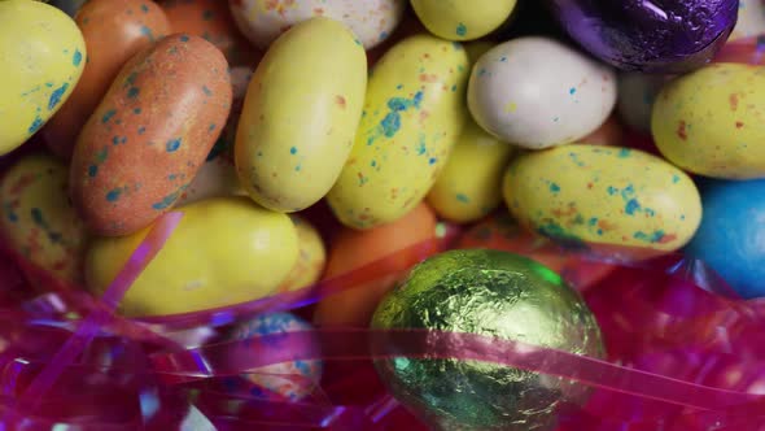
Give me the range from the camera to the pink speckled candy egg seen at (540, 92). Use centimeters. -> 14.9 cm
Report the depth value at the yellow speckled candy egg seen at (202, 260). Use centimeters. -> 14.8 cm
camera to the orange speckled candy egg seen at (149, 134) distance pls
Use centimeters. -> 14.1 cm
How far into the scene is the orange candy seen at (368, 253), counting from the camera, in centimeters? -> 15.9 cm
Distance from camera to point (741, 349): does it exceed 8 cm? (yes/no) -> yes
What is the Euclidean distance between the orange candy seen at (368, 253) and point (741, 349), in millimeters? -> 48 mm
